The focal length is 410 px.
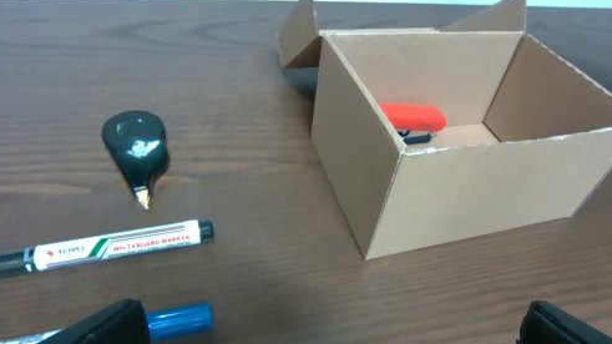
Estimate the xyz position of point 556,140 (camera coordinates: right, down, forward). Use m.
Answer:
(0.152, -0.019, 0.235)

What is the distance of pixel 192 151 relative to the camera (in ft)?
1.108

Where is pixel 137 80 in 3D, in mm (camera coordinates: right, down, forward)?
(-163, -89, 405)

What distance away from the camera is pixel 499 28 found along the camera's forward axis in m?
0.372

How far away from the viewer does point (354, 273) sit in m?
0.266

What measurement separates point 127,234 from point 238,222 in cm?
7.1

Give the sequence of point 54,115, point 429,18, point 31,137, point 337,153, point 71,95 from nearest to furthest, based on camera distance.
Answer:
point 337,153
point 31,137
point 54,115
point 71,95
point 429,18

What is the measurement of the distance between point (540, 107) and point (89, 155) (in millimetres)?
373

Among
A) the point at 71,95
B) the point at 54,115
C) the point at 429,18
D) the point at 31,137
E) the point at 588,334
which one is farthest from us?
the point at 429,18

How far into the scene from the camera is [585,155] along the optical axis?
258mm

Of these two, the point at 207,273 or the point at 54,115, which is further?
the point at 54,115

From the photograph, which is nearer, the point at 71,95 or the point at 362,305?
the point at 362,305

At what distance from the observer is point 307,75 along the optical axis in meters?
0.445

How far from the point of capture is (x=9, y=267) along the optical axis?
0.239 metres

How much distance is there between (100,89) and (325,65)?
0.224 meters

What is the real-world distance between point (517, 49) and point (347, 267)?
0.252 m

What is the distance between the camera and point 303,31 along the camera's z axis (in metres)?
0.343

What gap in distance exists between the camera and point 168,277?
0.830 feet

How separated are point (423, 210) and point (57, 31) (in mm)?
437

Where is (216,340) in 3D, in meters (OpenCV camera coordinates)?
(-0.050, 0.094, 0.227)

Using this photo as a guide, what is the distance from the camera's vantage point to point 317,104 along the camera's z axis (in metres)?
0.332

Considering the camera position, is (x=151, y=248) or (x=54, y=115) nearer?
(x=151, y=248)

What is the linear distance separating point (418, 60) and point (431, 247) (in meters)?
0.156
